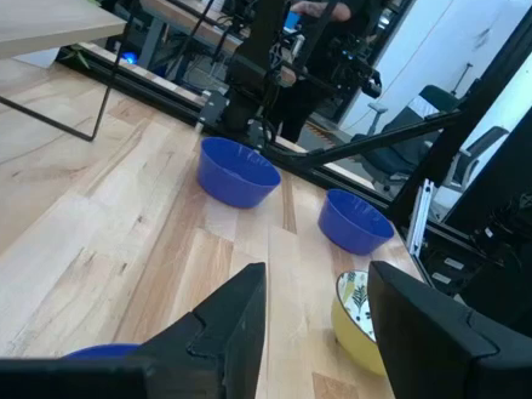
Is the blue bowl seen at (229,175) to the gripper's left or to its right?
left
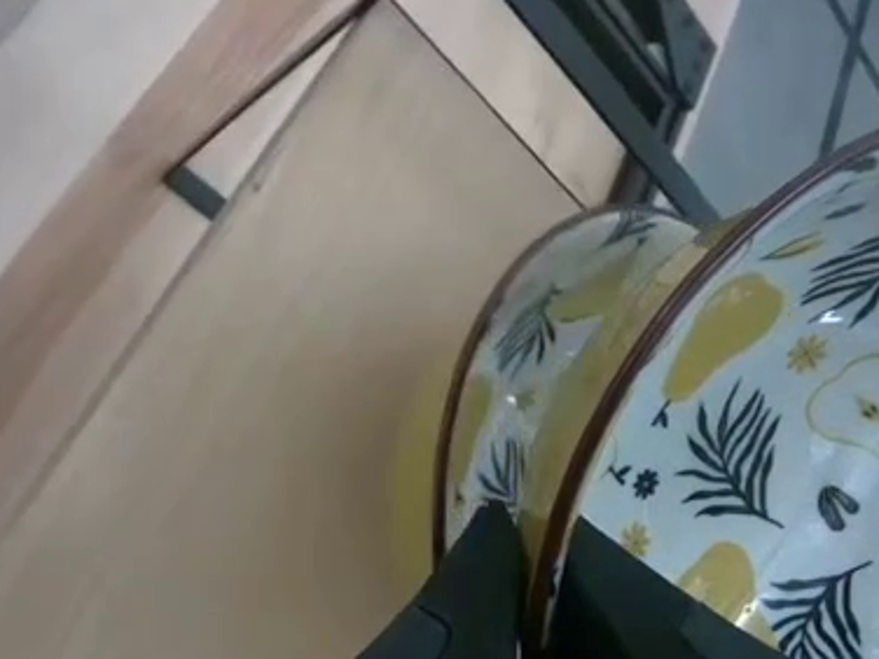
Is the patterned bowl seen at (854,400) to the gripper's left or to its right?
right
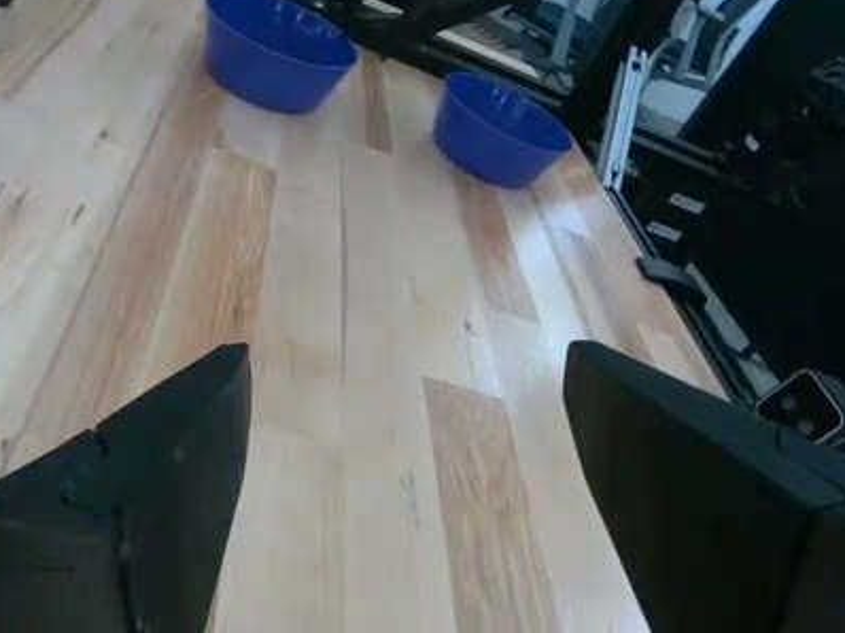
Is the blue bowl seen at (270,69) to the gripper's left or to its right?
left
